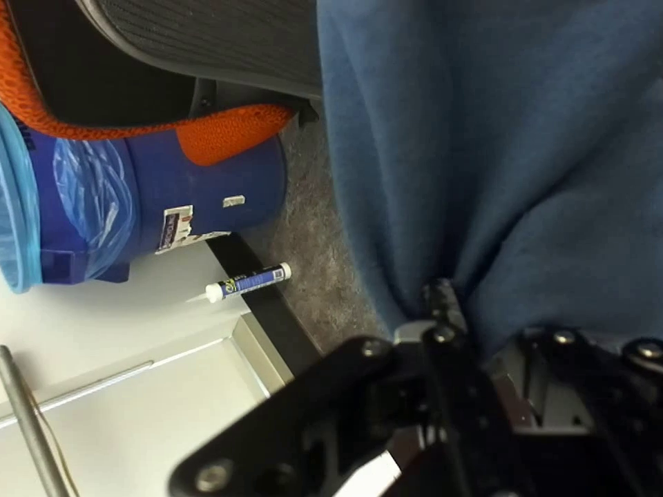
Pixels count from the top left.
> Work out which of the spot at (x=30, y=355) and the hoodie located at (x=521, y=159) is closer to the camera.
hoodie located at (x=521, y=159)
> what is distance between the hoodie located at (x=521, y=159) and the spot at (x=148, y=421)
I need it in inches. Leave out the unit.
65.5
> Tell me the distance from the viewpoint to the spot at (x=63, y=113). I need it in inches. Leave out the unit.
27.6
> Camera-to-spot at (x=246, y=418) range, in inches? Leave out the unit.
3.9
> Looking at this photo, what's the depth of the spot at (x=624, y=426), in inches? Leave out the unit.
3.3
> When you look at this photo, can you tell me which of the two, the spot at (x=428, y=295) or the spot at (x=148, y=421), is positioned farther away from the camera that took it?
spot at (x=148, y=421)
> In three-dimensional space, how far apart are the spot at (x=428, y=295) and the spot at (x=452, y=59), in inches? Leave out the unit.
2.9
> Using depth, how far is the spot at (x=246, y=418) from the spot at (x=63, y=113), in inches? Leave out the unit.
28.4
